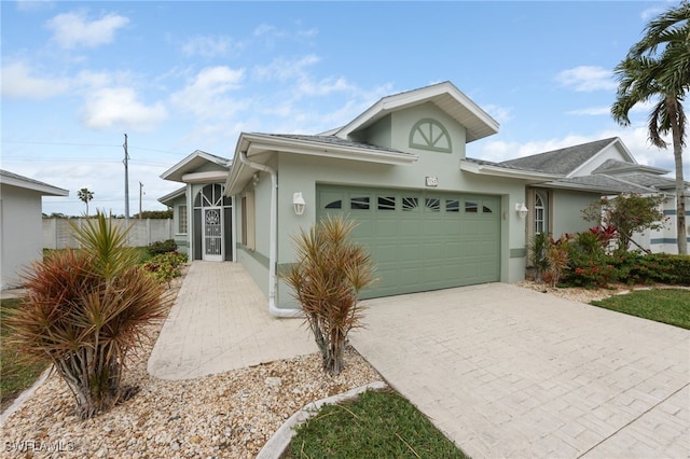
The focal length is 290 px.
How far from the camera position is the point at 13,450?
241 centimetres

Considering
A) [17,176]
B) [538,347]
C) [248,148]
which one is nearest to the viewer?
[538,347]

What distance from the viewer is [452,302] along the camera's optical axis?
23.1 ft

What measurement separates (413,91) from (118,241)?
6.81 m

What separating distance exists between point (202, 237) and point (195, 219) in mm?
970

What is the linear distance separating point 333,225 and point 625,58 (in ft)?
45.3

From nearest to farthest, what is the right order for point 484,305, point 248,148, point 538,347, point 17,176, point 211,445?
point 211,445 < point 538,347 < point 248,148 < point 484,305 < point 17,176

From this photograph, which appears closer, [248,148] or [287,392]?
[287,392]

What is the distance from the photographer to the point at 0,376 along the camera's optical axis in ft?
12.2

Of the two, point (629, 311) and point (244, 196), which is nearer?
point (629, 311)

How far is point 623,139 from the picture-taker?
21.2m

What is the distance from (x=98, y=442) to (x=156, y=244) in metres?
17.1

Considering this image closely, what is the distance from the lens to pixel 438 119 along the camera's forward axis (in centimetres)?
805

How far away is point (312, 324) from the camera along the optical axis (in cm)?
372

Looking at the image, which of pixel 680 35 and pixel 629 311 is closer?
pixel 629 311

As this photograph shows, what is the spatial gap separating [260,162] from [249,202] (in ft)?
13.1

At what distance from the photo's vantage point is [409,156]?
664cm

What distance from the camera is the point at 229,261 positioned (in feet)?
48.0

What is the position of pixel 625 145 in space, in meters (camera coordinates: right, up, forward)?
(20.56, 6.12, 21.56)

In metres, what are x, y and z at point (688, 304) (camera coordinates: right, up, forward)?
(8.01, -1.75, 6.88)

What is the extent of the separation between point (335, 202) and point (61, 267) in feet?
15.7

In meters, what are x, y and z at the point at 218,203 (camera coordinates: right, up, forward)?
(-6.20, 1.29, 14.41)

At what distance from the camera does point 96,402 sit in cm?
282
